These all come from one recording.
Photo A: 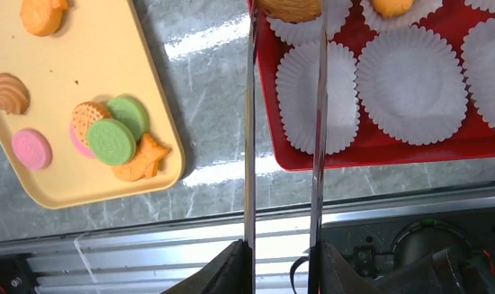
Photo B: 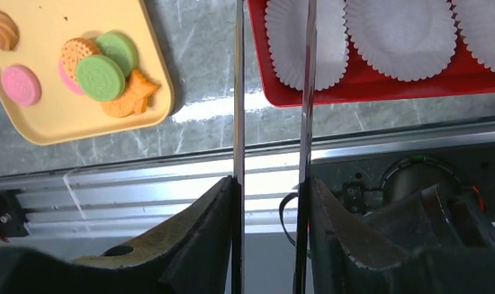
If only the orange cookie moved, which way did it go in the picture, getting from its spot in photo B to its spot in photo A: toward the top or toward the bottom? Toward the bottom
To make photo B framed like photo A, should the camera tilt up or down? Up
